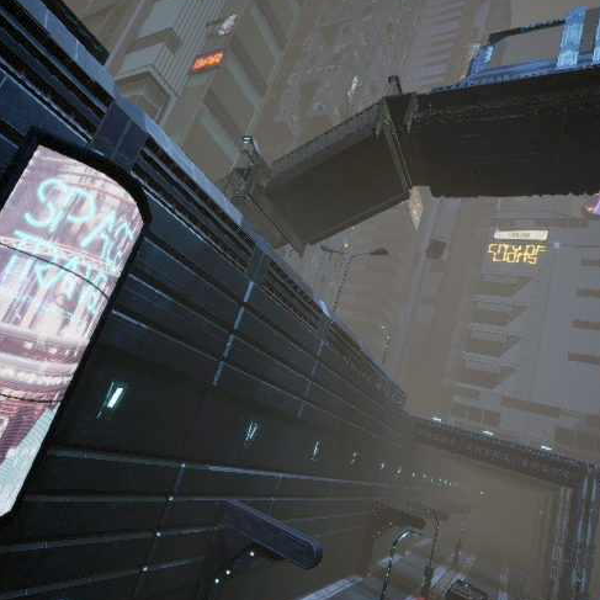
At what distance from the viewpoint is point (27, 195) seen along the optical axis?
282 inches

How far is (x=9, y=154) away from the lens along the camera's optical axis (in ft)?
22.5

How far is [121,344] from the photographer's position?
356 inches

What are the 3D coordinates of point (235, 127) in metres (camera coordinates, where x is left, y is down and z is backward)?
(5.68, -15.11, -35.57)

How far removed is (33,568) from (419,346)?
2817 inches

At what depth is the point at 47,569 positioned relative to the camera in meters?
8.03

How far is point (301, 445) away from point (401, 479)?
21089mm

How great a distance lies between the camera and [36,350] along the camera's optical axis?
7.69 metres

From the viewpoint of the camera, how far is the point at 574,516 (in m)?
27.8

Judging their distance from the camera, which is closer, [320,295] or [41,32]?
[41,32]

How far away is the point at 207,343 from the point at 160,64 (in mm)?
29392

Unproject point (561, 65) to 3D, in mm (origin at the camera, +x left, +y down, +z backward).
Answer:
(-8702, -7767, -13776)

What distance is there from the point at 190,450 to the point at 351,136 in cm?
1413

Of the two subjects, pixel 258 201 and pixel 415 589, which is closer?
pixel 258 201

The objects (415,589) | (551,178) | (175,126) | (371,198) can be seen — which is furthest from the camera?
(175,126)

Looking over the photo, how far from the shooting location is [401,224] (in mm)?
72271

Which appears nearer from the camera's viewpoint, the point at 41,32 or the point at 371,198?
the point at 41,32

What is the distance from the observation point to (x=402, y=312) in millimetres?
74960

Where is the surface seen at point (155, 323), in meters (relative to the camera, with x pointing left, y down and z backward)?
(3.64, 0.61, -9.86)

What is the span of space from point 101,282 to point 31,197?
206 cm

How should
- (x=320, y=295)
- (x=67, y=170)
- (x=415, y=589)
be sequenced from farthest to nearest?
(x=320, y=295) → (x=415, y=589) → (x=67, y=170)

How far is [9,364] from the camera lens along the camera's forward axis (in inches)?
287

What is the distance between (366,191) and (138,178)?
41.4 ft
